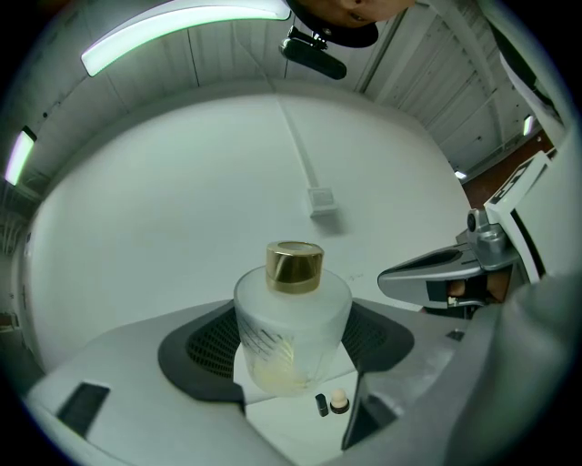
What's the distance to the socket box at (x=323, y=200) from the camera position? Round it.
42cm
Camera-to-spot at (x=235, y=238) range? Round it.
39cm
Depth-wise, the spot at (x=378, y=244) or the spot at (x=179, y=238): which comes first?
The spot at (x=179, y=238)
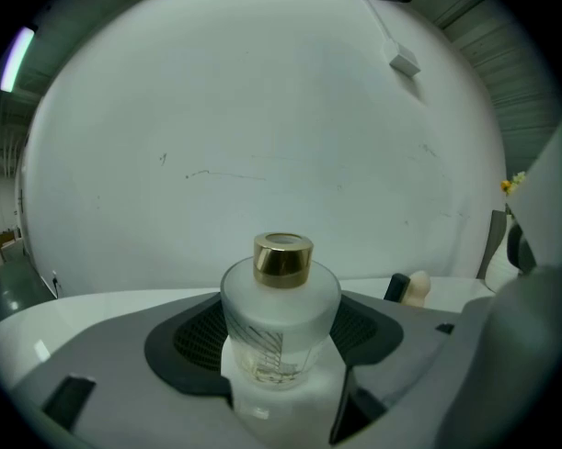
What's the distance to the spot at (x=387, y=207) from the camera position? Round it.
24cm
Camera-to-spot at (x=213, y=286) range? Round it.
23cm
